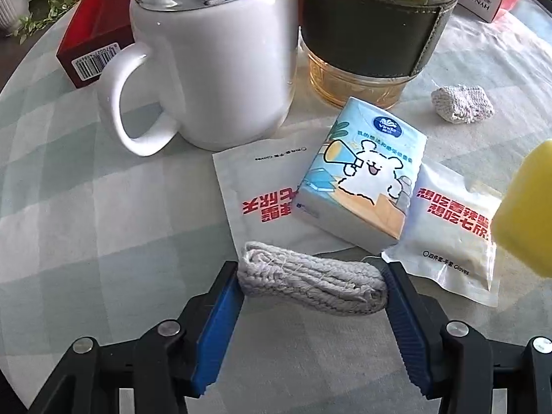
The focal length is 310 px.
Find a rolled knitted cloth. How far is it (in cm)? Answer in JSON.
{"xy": [311, 286], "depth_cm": 10.5}
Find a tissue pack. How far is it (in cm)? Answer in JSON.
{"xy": [363, 183], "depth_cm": 14.2}
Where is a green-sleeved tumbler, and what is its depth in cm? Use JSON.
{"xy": [374, 18], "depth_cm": 12.7}
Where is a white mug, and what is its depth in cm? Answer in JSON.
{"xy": [214, 52], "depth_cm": 11.7}
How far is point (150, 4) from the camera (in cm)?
9.5
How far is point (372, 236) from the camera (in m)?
0.14
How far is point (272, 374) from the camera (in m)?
0.13
